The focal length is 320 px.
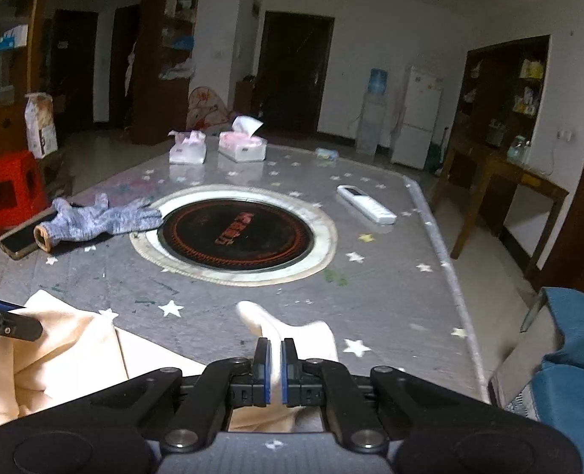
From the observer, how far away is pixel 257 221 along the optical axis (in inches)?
20.09

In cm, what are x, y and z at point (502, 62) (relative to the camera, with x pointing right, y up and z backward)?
(260.4, 222.4, -280.7)

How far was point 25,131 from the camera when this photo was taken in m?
1.50

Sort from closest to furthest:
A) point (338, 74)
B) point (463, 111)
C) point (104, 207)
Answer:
1. point (104, 207)
2. point (463, 111)
3. point (338, 74)

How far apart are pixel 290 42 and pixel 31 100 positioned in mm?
3824

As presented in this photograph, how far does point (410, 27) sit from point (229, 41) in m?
2.62

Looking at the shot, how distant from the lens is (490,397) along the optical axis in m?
0.98

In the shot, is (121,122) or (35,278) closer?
(35,278)

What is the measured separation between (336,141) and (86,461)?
500.9 cm

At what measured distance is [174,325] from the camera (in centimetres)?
28.0

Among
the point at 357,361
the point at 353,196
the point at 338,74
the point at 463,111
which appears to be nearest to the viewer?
the point at 357,361

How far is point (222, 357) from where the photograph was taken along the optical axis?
0.845 feet

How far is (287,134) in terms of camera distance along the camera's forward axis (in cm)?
467.0

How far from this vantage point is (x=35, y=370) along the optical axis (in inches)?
6.87

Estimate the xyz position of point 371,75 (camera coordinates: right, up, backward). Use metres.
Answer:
(1.198, 2.431, -4.170)

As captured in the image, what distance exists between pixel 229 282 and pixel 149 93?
378.3 cm

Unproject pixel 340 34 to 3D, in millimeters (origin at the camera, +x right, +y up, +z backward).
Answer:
(765, 3054, -4000)

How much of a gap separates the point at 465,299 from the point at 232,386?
1.87 m

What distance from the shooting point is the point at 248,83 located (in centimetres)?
412.6

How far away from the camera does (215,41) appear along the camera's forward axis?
11.643ft

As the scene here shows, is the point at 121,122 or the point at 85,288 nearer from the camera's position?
the point at 85,288

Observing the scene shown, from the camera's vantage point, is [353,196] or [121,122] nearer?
[353,196]

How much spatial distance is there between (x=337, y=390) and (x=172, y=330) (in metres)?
0.24
